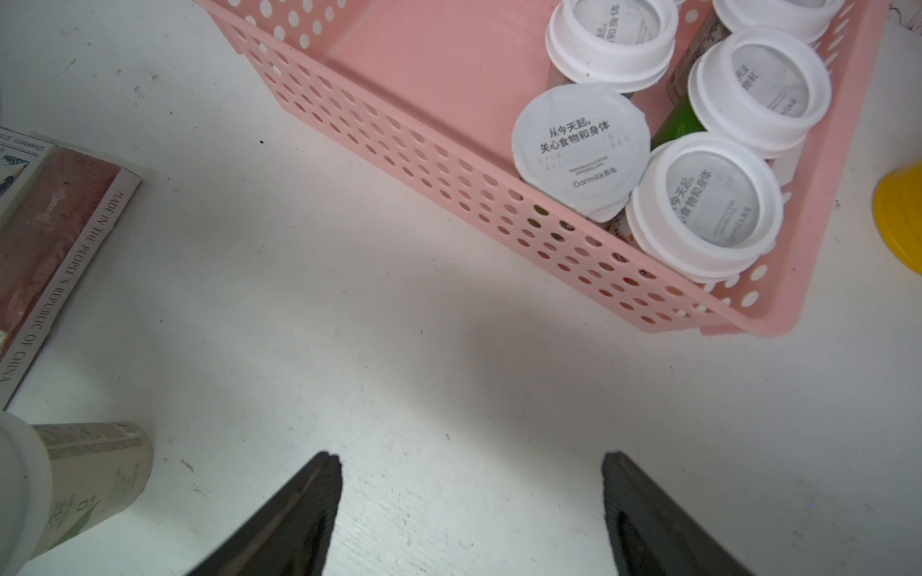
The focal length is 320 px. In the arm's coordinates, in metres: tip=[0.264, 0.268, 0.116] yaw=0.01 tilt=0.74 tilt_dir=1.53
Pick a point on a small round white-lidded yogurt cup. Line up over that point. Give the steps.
Small round white-lidded yogurt cup: at (581, 133)
Spot straight below the gripper: (456, 425)
Offset right in the image: about 0.065 m
Offset up in the image: about 0.145 m
Image right, in the arm's axes = (cos(yaw), sin(yaw)) = (cos(0.01), sin(0.01)) = (1.000, 0.010)
Image up, in the arm's axes = (-sin(yaw), cos(yaw)) = (-0.010, 1.000)
Move = offset right * image right + offset up * image up = 0.065 * (1.000, 0.010) + 0.145 * (-0.010, 1.000) = (0.064, 0.146) m
Goal = tip + move = (0.264, 0.268) + (0.064, 0.146) = (0.328, 0.414) m
Distance to move = sqrt(0.064^2 + 0.146^2) = 0.159 m
Already lined up (within 0.02 m)? 0.159 >= 0.02, so no
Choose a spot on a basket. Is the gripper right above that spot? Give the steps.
Basket: at (414, 78)
Spot straight below the gripper: (456, 425)
Offset right in the image: about -0.036 m
Offset up in the image: about 0.242 m
Image right, in the arm's axes = (cos(yaw), sin(yaw)) = (cos(0.01), sin(0.01)) = (1.000, 0.010)
Image up, in the arm's axes = (-sin(yaw), cos(yaw)) = (-0.010, 1.000)
Move = offset right * image right + offset up * image up = -0.036 * (1.000, 0.010) + 0.242 * (-0.010, 1.000) = (-0.038, 0.242) m
Goal = tip + move = (0.264, 0.268) + (-0.038, 0.242) = (0.226, 0.510) m
Distance to move = sqrt((-0.038)^2 + 0.242^2) = 0.245 m
Lined up (within 0.02 m)? 0.245 >= 0.02, so no
